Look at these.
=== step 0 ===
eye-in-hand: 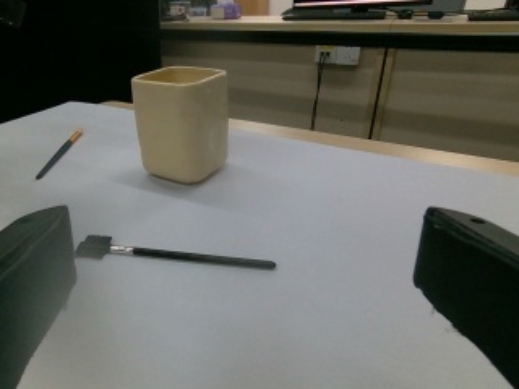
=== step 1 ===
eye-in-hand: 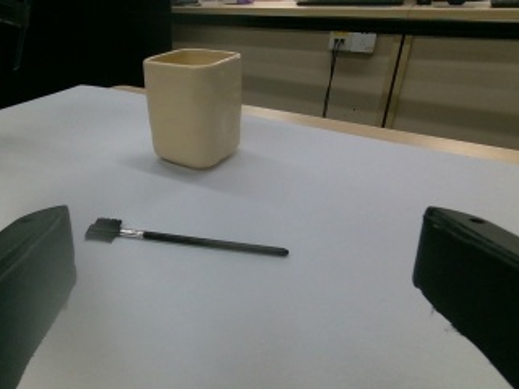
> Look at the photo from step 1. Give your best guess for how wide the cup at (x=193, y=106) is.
Side to side, the width of the cup at (x=193, y=106) is about 99 mm.
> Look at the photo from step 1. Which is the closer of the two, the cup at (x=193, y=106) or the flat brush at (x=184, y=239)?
Of the cup at (x=193, y=106) and the flat brush at (x=184, y=239), the one in front from the camera's view is the flat brush.
